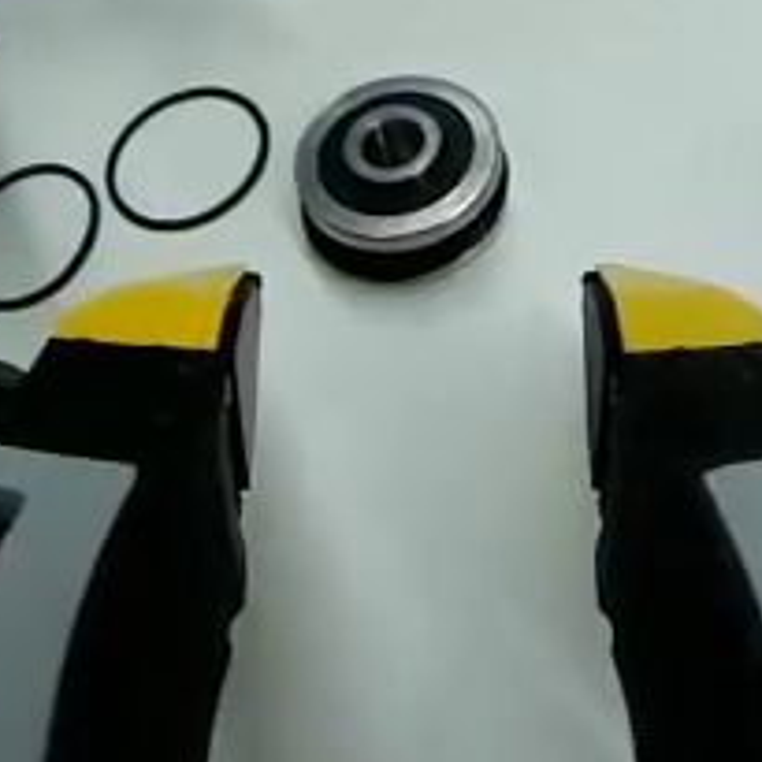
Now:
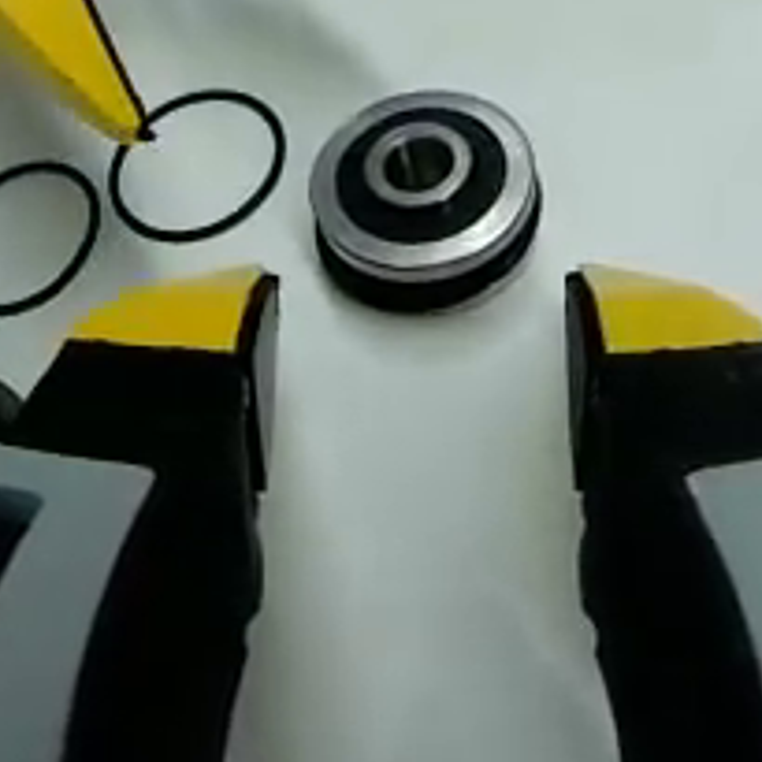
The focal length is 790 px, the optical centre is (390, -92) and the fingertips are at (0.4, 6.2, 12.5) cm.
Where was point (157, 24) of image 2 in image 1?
[139, 21]
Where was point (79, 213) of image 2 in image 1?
[80, 210]
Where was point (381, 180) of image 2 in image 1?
[359, 159]
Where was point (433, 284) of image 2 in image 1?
[411, 253]
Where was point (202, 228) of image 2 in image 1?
[197, 216]
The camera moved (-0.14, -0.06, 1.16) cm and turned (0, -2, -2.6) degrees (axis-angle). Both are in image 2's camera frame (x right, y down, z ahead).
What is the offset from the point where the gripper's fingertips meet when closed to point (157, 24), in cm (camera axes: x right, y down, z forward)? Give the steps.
Same point in image 1: (139, 21)
Lens distortion: too large to triangulate
Depth by eye ≈ 21.4 cm
Right of the camera ≈ -6.6 cm
Down from the camera ≈ 3.3 cm
From the fingertips = (right, down, depth) - fingertips = (-6.6, 3.3, 21.4) - (0.4, 6.2, 12.5) = (-7.0, -2.9, 8.9) cm
Would the fingertips close on that exact spot? no
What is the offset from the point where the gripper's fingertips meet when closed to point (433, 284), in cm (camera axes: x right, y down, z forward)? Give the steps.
Same point in image 1: (411, 253)
Lens distortion: too large to triangulate
Depth by eye ≈ 12.2 cm
Right of the camera ≈ 0.7 cm
Down from the camera ≈ 6.3 cm
From the fingertips = (right, down, depth) - fingertips = (0.7, 6.3, 12.2) - (0.4, 6.2, 12.5) = (0.3, 0.1, -0.3) cm
Would the fingertips close on that exact spot? yes
